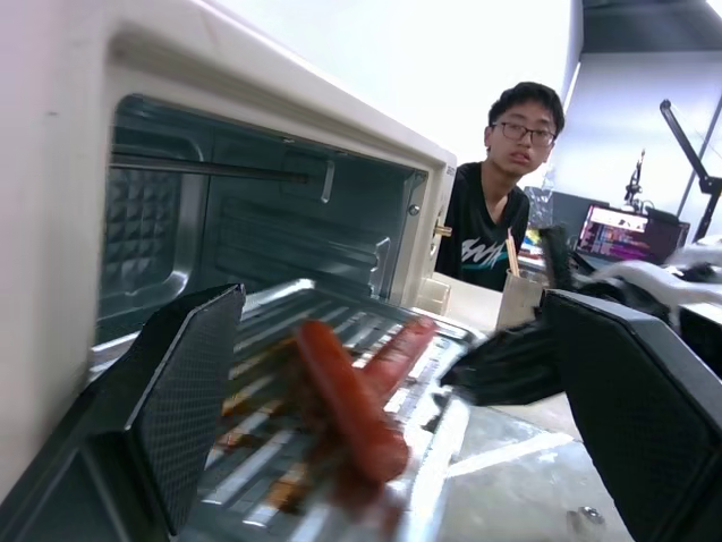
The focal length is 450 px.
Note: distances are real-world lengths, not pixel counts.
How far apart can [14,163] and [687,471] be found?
0.374 ft

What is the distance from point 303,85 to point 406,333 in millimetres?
190

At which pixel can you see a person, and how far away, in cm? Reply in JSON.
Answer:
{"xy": [507, 191], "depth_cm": 113.3}

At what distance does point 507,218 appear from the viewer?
118.0 centimetres

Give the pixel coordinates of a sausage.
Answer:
[345, 397]

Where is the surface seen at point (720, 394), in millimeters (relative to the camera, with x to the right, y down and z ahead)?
(51, 17, 62)

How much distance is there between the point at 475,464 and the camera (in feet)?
1.028

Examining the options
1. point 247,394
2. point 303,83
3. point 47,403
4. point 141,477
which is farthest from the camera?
point 247,394

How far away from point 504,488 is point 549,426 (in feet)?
0.354

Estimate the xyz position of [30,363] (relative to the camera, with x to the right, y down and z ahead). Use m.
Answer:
(-0.060, 0.017, 0.080)

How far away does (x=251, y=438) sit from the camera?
19.0 centimetres

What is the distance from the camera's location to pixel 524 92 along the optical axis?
1.016 metres

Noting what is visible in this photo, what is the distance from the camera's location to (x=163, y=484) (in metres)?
0.064

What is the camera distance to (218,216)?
410mm

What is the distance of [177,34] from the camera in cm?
9.7

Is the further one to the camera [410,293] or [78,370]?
[410,293]

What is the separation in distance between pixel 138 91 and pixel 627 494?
12.0cm

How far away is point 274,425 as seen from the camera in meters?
0.201

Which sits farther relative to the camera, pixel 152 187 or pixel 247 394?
pixel 152 187
